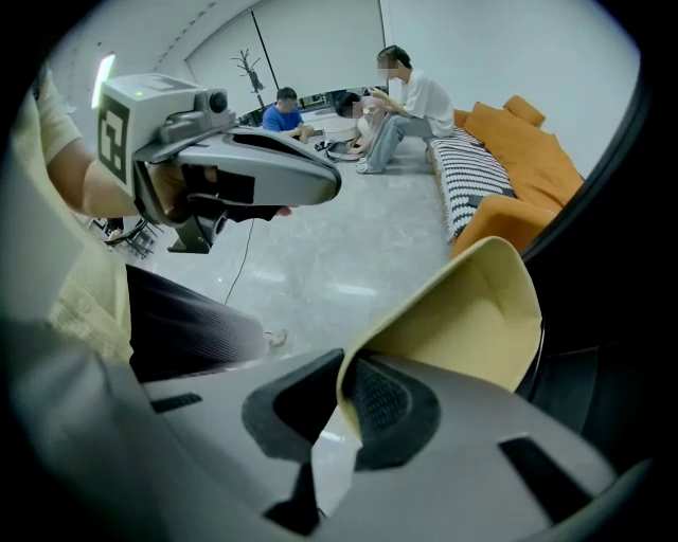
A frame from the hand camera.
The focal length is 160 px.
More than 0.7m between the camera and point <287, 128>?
yes
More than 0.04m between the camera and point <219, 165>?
yes
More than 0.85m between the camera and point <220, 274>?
yes
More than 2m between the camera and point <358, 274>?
no
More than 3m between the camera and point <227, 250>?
no
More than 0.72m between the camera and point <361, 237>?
yes
